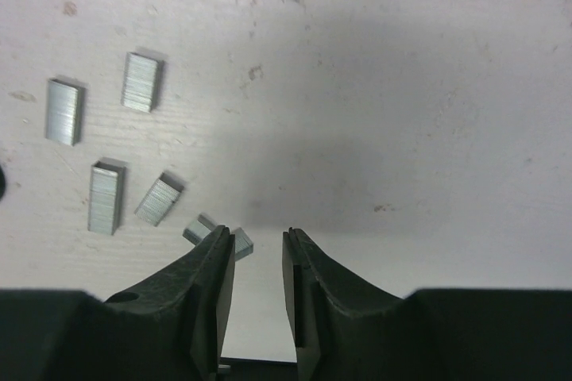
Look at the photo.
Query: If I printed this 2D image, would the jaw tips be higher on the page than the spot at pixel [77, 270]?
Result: yes
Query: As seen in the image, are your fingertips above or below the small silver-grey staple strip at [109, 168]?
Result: below
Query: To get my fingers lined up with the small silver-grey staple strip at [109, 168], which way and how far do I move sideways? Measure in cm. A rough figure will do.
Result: left: 7 centimetres
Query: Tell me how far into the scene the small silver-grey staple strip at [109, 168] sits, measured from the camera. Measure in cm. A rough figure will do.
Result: 16 centimetres
